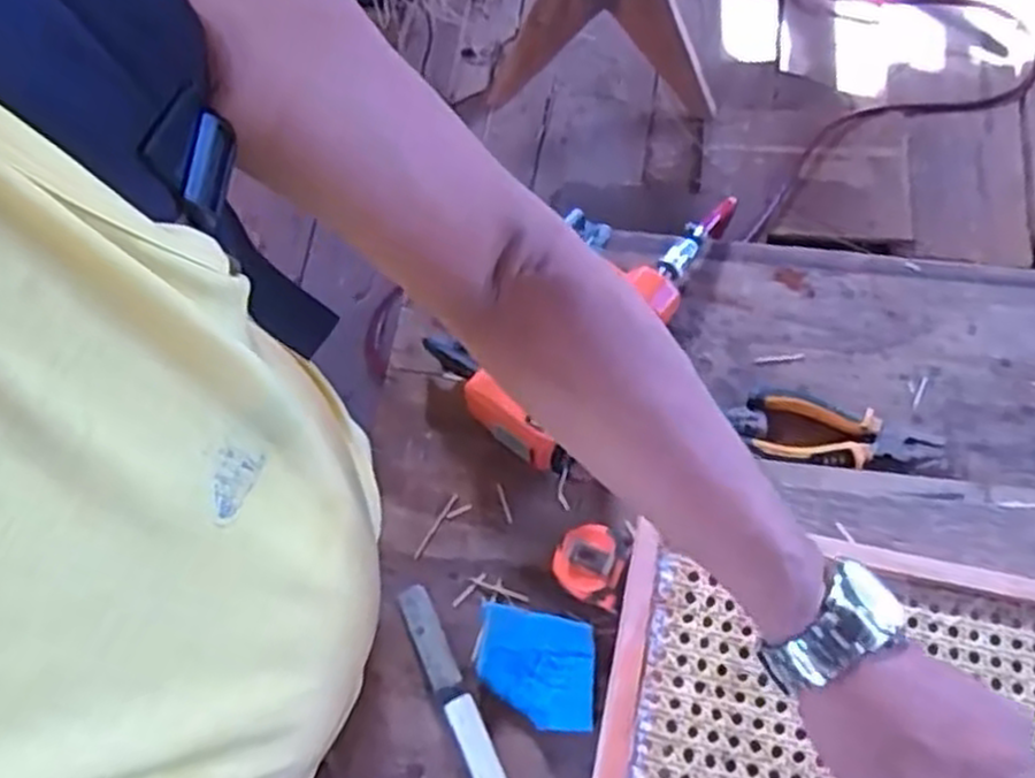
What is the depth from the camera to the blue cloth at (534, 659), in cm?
66.5
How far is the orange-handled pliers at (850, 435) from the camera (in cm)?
72.6
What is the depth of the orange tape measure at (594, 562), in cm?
69.0
